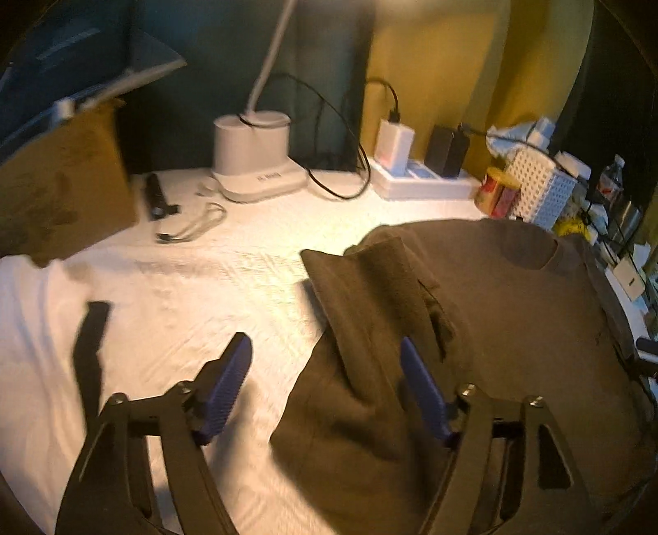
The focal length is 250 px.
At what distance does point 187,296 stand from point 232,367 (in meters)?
0.094

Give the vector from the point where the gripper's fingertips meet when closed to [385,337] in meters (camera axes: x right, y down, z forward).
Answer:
(0.034, 0.003, 0.009)

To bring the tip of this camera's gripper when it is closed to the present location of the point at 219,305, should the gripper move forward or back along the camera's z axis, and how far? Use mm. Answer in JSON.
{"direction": "forward", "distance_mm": 25}

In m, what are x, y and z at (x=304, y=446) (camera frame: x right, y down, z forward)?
(-0.010, 0.080, 0.095)

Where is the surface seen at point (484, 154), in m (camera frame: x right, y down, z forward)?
(0.247, -0.184, 0.308)

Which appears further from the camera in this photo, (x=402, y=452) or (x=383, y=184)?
(x=383, y=184)

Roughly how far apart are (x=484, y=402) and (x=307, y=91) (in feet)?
1.043

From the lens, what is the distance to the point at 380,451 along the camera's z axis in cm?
9.4

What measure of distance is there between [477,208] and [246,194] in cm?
30.6

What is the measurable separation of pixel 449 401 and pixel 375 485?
0.194ft

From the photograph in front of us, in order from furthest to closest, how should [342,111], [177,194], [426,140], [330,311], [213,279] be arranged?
[426,140]
[342,111]
[177,194]
[213,279]
[330,311]

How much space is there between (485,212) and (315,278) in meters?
0.292

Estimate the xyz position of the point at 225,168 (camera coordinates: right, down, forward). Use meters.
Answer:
(-0.114, -0.116, 0.249)

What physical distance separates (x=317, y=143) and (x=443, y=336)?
0.278m

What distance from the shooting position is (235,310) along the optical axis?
0.156 meters

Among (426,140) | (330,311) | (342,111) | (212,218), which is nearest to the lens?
(330,311)

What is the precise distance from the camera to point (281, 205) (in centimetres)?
24.5

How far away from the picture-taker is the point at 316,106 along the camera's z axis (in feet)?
0.850

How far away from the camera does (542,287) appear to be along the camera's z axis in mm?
204

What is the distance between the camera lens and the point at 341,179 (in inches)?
11.89

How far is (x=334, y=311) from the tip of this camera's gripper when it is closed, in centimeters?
1.5

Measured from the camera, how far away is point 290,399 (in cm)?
12.0

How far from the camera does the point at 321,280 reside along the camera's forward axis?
15.0 cm

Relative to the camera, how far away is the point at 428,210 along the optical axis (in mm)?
281

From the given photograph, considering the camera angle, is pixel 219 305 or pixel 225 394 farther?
pixel 219 305

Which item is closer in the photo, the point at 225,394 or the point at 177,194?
the point at 225,394

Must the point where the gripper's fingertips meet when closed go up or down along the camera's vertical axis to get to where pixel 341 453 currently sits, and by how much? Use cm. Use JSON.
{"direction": "down", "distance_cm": 4.9}
